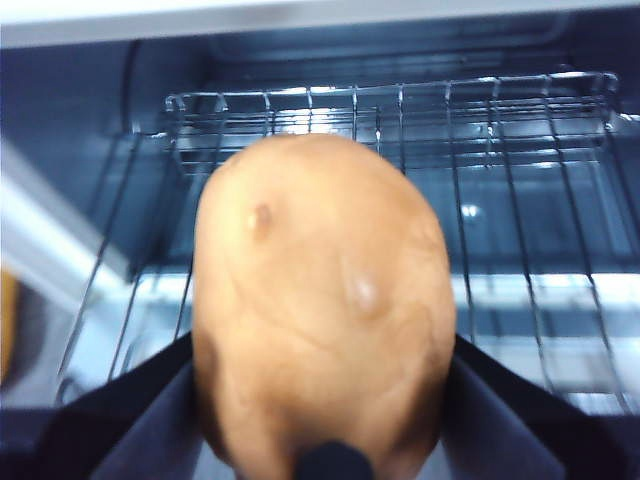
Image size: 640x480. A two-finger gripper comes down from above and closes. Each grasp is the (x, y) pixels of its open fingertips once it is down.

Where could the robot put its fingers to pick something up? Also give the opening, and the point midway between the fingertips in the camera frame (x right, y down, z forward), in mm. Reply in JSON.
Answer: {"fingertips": [[568, 285], [616, 276]], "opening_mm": 23, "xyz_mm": [129, 21, 221]}

